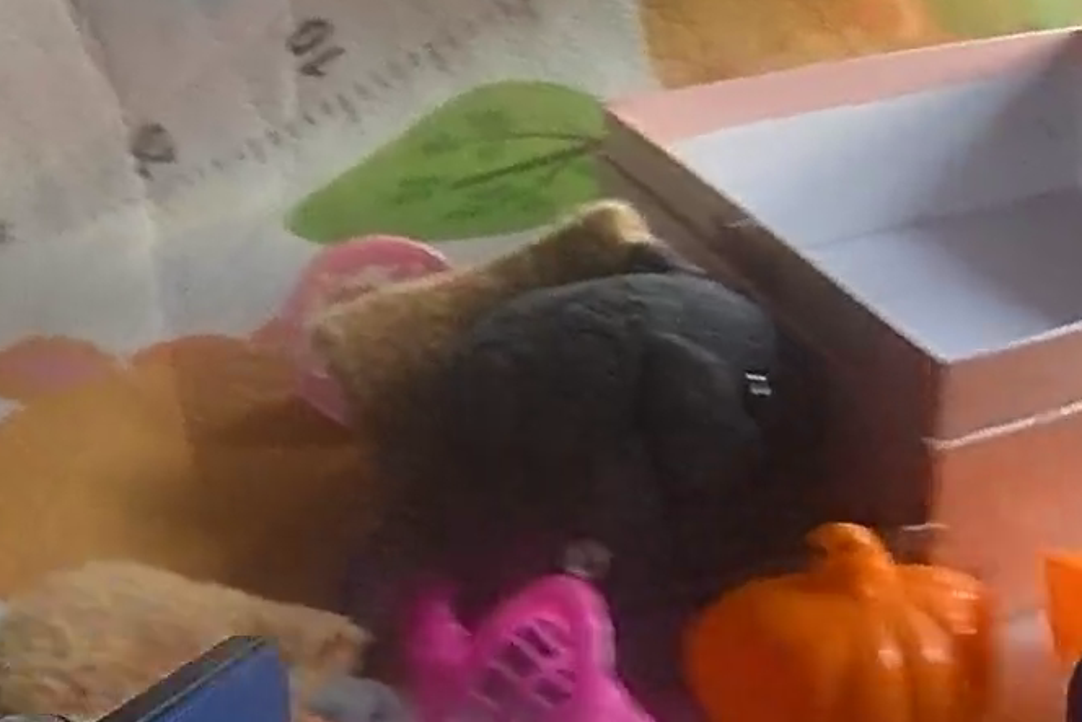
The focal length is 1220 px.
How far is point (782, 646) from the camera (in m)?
0.208
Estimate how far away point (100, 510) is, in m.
0.302
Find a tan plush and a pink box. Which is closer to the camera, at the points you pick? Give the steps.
Tan plush: pixel (375, 343), depth: about 28.3 cm
Pink box: pixel (1063, 378), depth: about 23.0 cm
Compare the depths: 23.0 < 28.3
Closer: pink box
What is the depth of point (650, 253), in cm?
27.4
